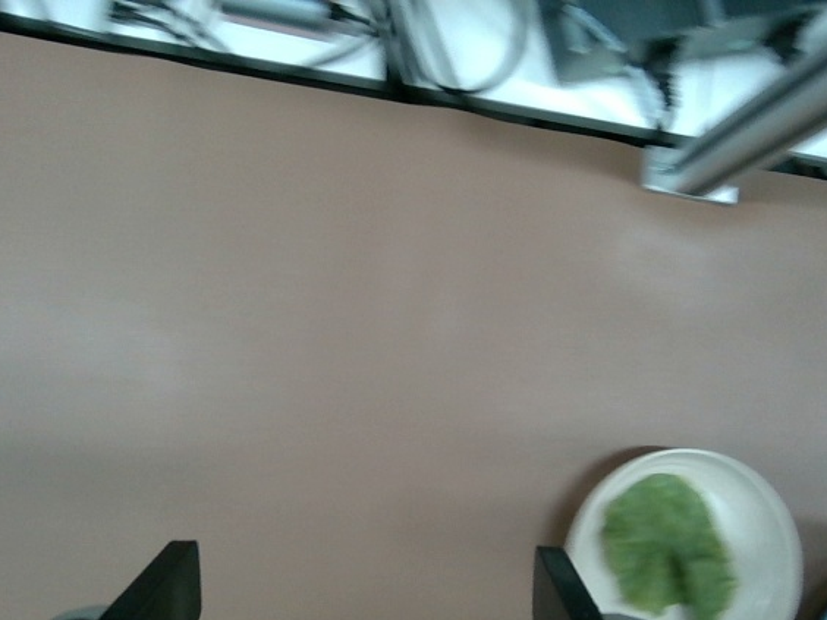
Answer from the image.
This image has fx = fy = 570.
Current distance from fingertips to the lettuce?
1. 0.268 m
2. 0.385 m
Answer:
2.
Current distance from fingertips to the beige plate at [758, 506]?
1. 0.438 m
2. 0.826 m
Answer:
1.
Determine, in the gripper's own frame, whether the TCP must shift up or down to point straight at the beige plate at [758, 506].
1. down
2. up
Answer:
1.
